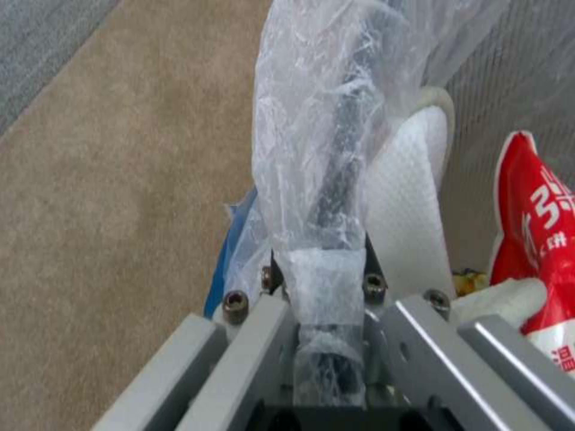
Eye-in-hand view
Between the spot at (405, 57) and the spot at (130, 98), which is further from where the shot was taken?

The spot at (130, 98) sits farther back.

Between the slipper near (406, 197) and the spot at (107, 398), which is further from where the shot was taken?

The spot at (107, 398) sits farther back.

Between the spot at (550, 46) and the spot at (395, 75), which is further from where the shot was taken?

The spot at (550, 46) sits farther back.

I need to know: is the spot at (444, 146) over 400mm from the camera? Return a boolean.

False

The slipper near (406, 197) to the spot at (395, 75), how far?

roughly 56mm

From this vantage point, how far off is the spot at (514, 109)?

Roughly 187mm from the viewpoint.

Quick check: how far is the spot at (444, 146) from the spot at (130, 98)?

approx 532mm

